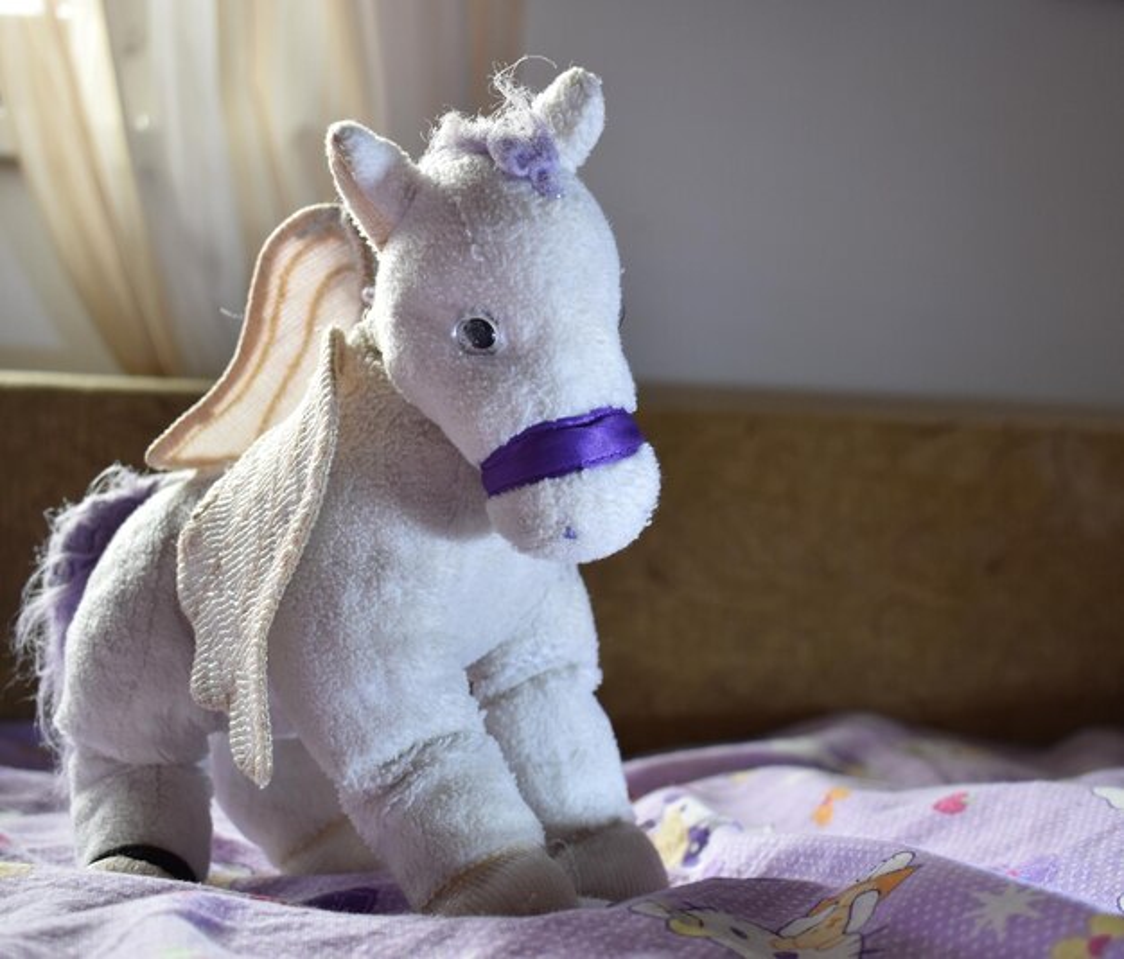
the stuffed unicorn toy width (real): 16.6 cm
the stuffed unicorn toy length: 28.0 cm
the stuffed unicorn toy depth from viewpoint: 68.6 cm
